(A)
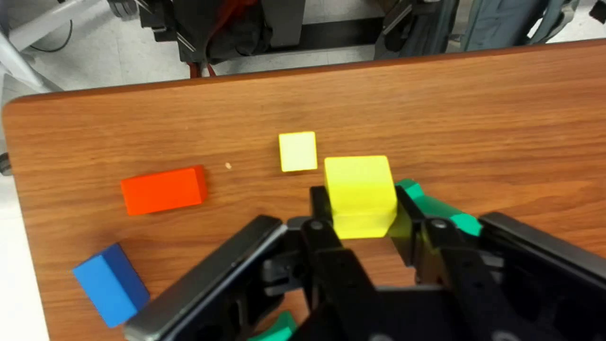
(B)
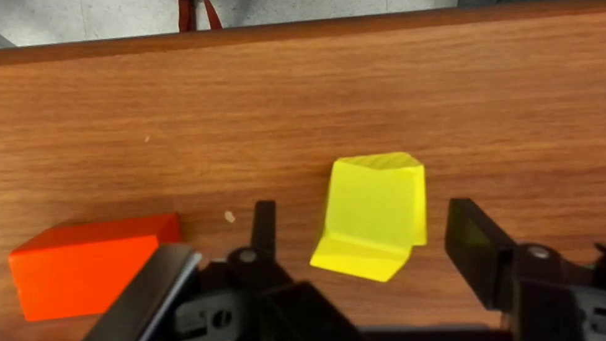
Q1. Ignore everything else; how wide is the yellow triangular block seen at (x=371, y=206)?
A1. From the image, the width of the yellow triangular block seen at (x=371, y=206) is estimated at 3.7 centimetres.

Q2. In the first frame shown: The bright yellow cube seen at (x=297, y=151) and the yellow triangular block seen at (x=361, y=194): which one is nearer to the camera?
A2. The nearer to the camera, of the bright yellow cube seen at (x=297, y=151) and the yellow triangular block seen at (x=361, y=194), is the yellow triangular block.

